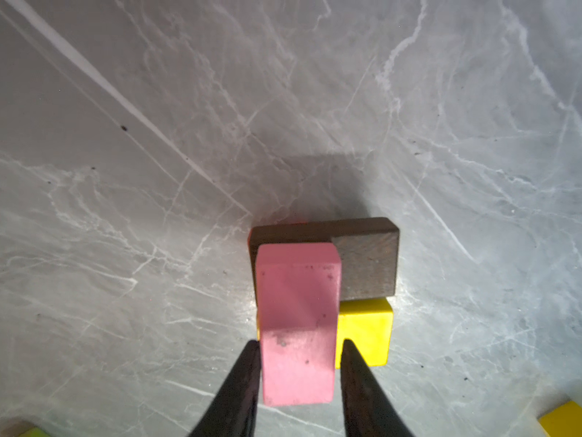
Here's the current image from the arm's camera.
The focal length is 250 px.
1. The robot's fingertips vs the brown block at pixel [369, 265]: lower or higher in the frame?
lower
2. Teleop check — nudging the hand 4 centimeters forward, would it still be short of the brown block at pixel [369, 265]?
no
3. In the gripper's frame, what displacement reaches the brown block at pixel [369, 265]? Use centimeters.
2.9 centimeters to the right, 2.5 centimeters up, 1.9 centimeters forward
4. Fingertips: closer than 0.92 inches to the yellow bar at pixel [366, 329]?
no
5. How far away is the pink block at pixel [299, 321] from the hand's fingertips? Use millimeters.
approx. 17 millimeters
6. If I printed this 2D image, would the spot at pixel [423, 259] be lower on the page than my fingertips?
no
